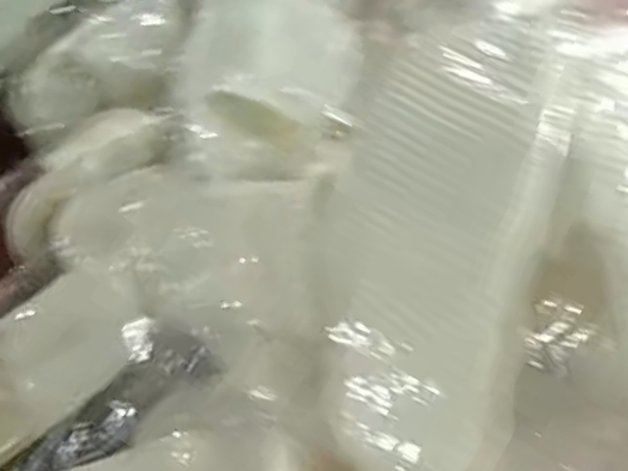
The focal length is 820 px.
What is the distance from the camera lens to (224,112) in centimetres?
56.8

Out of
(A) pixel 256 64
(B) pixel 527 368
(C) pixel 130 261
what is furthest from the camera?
(A) pixel 256 64

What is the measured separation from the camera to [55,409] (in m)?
0.50

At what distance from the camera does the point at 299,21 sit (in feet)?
1.94

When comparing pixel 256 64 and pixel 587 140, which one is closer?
pixel 587 140

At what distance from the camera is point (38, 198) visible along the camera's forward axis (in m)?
0.53

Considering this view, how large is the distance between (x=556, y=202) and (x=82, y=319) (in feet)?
0.89

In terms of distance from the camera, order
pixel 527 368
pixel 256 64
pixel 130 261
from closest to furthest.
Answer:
pixel 527 368
pixel 130 261
pixel 256 64

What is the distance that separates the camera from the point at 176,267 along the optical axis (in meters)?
0.51

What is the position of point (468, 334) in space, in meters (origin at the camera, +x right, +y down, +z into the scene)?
(0.074, 0.048, 0.402)

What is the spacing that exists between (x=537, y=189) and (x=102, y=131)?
11.94 inches

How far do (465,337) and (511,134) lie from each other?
0.10 metres

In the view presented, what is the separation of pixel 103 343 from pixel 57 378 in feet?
0.12

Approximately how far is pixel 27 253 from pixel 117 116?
0.12 m

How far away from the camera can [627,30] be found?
432mm

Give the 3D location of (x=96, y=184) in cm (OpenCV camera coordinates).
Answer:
(-14.7, -3.5, 54.9)

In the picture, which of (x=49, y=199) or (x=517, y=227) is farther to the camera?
(x=49, y=199)

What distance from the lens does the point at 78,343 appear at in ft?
1.59

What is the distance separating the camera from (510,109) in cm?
40.4

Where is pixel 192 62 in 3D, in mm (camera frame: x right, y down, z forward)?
(-87, -123, 587)

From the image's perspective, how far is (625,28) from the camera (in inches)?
17.00

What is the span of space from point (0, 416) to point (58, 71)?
0.811 feet

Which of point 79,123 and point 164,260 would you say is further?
point 79,123
